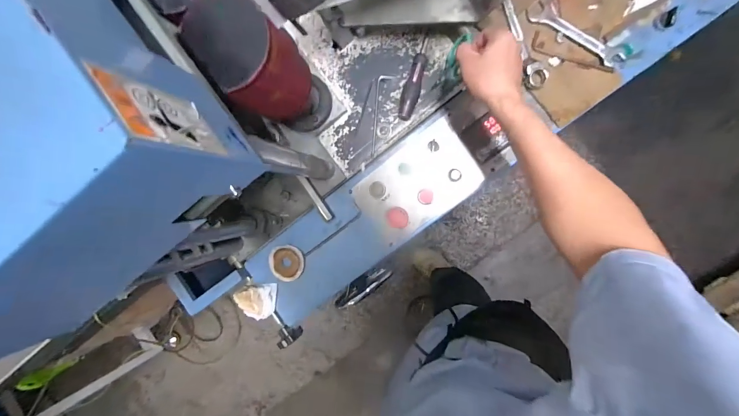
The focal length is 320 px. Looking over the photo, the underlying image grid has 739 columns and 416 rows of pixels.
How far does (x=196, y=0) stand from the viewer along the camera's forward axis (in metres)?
0.358

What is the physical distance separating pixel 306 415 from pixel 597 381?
1.628m

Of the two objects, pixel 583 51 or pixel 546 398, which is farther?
pixel 583 51

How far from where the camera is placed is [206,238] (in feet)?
1.541

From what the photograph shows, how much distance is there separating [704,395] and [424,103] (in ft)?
1.727

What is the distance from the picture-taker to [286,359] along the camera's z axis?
1528 millimetres

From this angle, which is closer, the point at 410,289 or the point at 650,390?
the point at 650,390

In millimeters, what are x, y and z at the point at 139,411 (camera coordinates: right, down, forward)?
(-1262, 1117, 1766)

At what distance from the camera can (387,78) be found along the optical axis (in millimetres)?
606

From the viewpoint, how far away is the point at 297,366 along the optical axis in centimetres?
152.7

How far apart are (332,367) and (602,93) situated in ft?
4.776

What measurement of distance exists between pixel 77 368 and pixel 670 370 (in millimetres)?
1883

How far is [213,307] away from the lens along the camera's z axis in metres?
1.524

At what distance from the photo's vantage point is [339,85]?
61.9 centimetres

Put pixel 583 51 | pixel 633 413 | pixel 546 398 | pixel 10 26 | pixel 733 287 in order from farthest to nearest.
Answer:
pixel 733 287
pixel 583 51
pixel 10 26
pixel 546 398
pixel 633 413

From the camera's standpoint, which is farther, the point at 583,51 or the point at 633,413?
the point at 583,51

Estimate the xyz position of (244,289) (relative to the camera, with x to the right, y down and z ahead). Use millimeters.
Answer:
(-254, 165, 652)

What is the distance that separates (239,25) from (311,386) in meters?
1.572

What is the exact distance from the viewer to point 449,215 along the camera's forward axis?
4.228 ft

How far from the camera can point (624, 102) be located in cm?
119.4

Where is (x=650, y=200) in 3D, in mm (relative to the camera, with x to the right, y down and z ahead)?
(1034, -27, 1183)

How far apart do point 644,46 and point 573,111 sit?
0.475 feet

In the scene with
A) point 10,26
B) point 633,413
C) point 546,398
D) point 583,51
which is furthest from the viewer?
point 583,51
